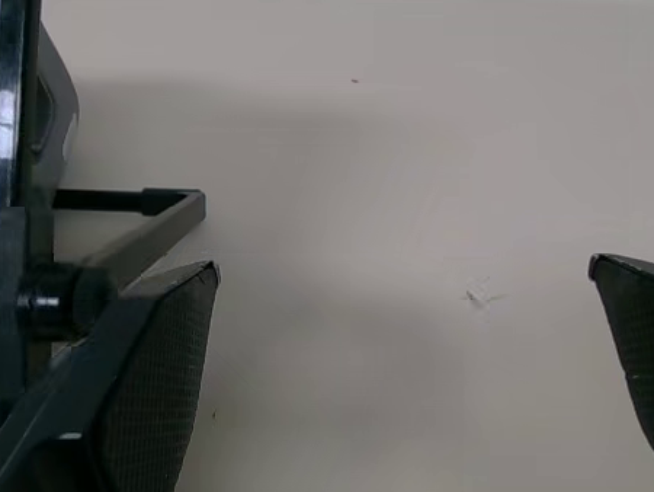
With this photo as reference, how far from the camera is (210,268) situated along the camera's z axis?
0.11 m

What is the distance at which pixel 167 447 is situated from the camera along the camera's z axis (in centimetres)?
7.7

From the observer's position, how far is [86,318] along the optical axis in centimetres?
10.2

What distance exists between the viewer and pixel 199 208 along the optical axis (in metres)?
0.18

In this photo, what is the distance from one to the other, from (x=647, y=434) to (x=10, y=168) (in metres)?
0.12

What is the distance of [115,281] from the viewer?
108 mm

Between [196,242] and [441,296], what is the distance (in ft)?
0.28

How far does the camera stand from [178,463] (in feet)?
0.27

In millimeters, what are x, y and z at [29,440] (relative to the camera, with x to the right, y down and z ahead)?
(-30, 20, 59)

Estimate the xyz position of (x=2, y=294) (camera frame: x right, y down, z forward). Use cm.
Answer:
(-5.6, 0.8, 10.1)

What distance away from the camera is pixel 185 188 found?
214 millimetres

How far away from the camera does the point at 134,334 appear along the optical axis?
0.07 m

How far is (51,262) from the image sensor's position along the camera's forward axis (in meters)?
0.11

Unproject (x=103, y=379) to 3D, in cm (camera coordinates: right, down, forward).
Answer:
(-2.5, 1.5, 6.5)
